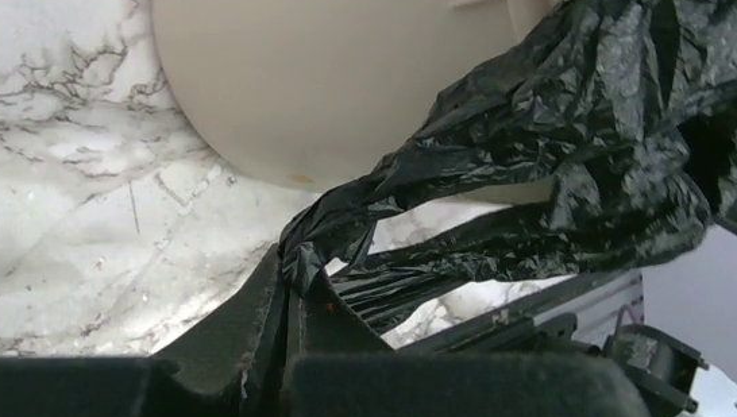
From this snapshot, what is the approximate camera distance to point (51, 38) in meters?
0.277

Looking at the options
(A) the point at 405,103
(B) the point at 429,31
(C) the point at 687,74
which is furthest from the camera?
(A) the point at 405,103

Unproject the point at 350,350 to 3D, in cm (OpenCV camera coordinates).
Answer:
(-0.3, 1.9, 8.0)

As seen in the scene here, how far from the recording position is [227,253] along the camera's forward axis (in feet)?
1.183

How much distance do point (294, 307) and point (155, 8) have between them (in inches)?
10.15

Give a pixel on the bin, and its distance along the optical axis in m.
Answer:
[324,14], 0.212 m

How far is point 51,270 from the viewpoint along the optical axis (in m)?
0.283

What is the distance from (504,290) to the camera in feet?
2.005

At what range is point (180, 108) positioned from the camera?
0.333m

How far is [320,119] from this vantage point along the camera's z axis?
0.245 m

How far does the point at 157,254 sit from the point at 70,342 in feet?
0.210

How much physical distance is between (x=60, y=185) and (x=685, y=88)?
277mm

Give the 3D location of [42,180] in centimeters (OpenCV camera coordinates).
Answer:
(-16.3, -1.4, 27.7)

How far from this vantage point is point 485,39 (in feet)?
0.557

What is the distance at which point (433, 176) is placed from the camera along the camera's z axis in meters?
0.115

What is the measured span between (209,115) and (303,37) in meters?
0.101

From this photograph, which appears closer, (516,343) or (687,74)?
(687,74)

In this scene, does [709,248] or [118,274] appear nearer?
[118,274]

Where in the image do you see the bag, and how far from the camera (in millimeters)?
(621, 54), 108 millimeters
